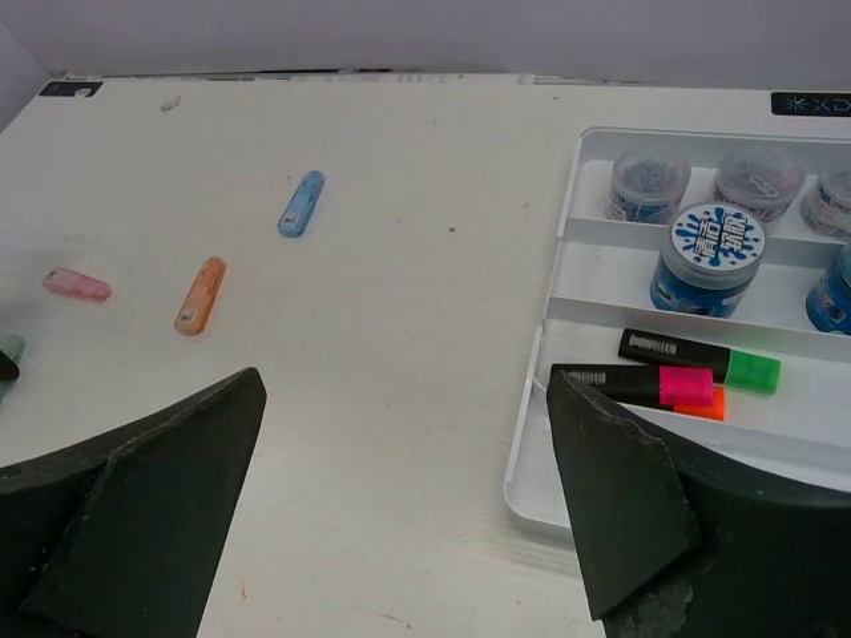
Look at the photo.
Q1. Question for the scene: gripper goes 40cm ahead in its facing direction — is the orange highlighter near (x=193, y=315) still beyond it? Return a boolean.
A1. false

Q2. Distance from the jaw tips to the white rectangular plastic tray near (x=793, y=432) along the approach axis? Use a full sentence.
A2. The fingertips would draw level with the white rectangular plastic tray near (x=793, y=432) after a forward move of 8.4cm.

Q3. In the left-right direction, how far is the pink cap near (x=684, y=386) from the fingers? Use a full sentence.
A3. The side offset from the fingertips to the pink cap near (x=684, y=386) works out to 17.6cm right.

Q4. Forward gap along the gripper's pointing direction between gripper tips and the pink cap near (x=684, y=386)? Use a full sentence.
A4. The approach depth from the fingertips to the pink cap near (x=684, y=386) is about 10.5cm.

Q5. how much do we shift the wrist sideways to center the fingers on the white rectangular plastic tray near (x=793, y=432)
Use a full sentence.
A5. Lining my fingers up with the white rectangular plastic tray near (x=793, y=432) takes a sideways move of 25.3cm right.

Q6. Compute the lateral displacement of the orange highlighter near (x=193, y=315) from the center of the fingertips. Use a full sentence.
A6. Compared with the fingertips, the orange highlighter near (x=193, y=315) sits off to the side by 21.2cm left.

